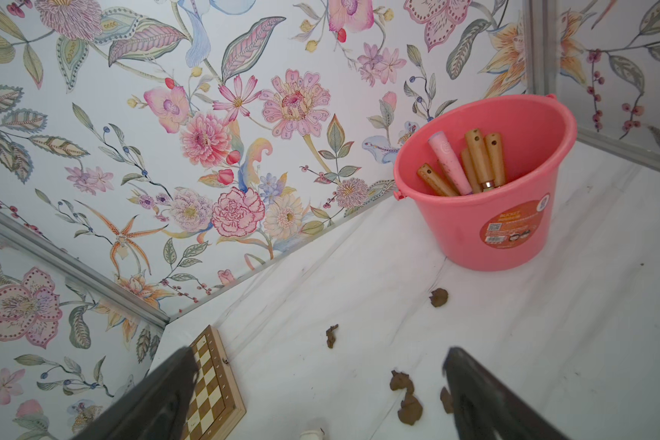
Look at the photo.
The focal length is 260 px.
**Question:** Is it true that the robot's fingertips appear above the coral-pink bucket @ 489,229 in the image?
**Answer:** no

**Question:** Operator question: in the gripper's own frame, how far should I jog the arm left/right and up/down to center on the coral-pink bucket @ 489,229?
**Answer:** right: 22.5 centimetres / down: 7.3 centimetres

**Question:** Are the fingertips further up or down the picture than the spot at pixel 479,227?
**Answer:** down

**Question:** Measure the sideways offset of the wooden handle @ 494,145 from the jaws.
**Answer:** right: 27.9 centimetres

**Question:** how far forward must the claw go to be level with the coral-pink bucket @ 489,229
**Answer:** 23.5 centimetres

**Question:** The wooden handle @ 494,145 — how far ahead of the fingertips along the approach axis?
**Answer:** 35.2 centimetres

